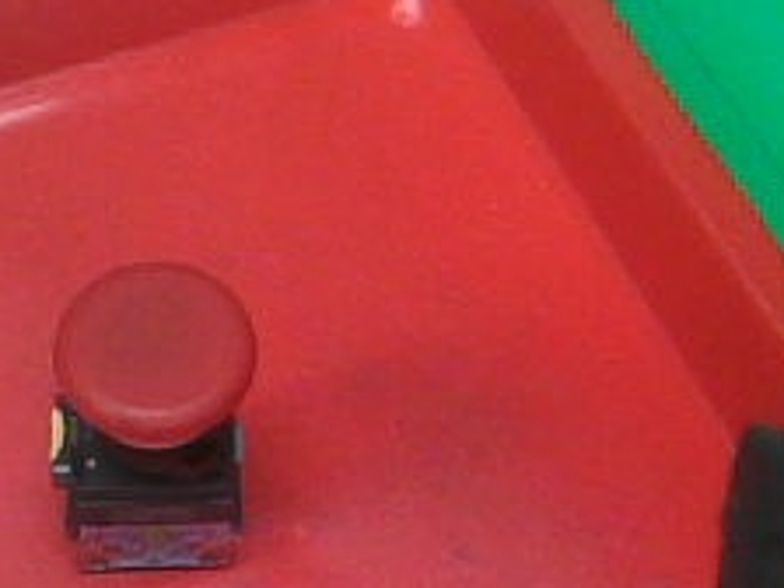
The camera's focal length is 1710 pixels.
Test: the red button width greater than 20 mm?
yes
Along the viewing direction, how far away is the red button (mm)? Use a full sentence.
By my estimate, the red button is 323 mm from the camera.
